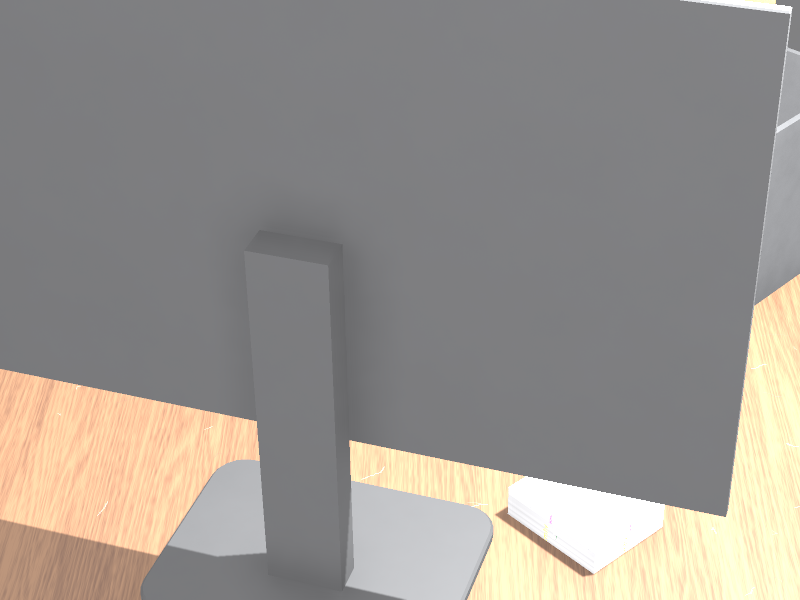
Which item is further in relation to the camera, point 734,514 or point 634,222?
point 734,514

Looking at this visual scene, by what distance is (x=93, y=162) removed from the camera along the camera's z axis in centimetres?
108.0

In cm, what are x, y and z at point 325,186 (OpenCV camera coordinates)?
(-4.5, -6.9, 103.2)

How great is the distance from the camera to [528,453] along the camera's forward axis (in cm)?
109.5

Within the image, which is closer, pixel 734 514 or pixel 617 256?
pixel 617 256

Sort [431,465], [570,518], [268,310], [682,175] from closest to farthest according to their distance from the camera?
[682,175] < [268,310] < [570,518] < [431,465]

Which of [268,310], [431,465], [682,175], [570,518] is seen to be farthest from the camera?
[431,465]

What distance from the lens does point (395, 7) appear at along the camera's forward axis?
950mm

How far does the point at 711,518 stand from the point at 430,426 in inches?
10.51

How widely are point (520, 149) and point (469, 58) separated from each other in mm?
61

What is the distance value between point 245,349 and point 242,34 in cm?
22.9

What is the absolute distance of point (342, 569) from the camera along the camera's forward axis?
1.17m

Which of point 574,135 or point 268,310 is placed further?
point 268,310

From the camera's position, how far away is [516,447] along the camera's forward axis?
1095 mm

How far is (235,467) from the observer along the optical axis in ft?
4.25

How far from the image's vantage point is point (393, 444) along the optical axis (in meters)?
1.13

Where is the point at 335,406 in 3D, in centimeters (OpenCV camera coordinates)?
(-4.1, 6.8, 109.4)

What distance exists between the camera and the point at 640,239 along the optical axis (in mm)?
980

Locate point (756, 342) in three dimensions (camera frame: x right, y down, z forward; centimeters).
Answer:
(30.0, 3.6, 143.7)

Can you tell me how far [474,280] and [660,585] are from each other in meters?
0.30

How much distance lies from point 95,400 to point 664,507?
46.3cm

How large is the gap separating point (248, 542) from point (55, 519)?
151 mm

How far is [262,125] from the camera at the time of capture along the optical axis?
3.354ft
